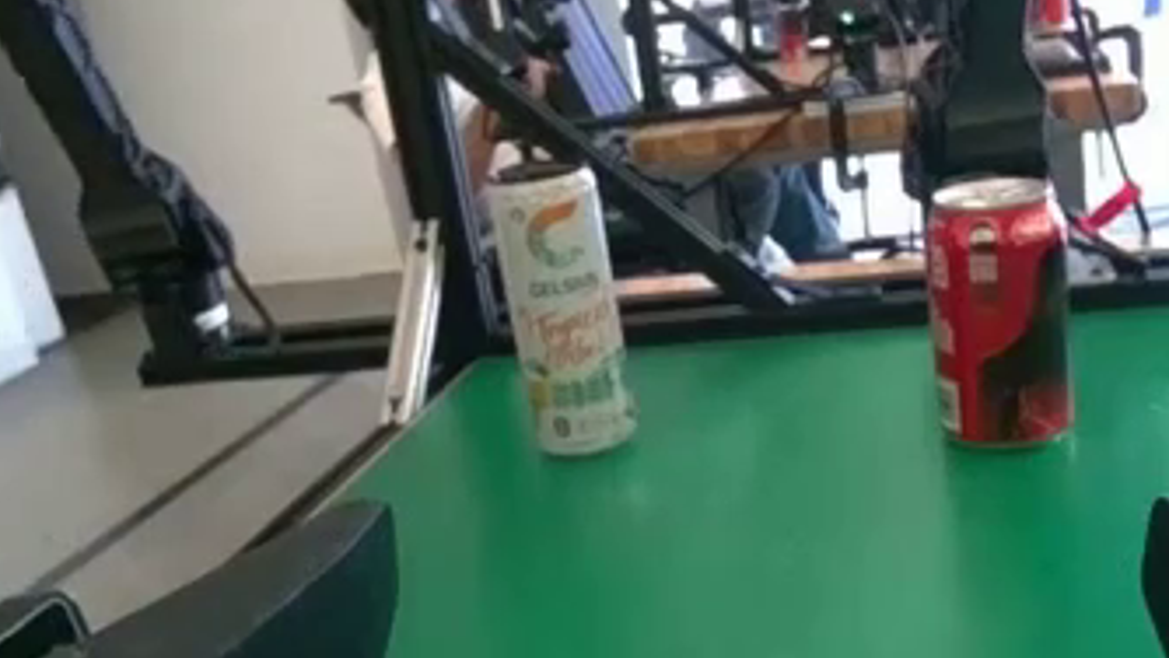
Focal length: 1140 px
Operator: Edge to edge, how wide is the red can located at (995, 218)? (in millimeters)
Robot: 63 millimeters
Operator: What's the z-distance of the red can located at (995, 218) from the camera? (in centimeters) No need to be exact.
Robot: 53 centimeters
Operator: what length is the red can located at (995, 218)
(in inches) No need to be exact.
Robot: 5 inches
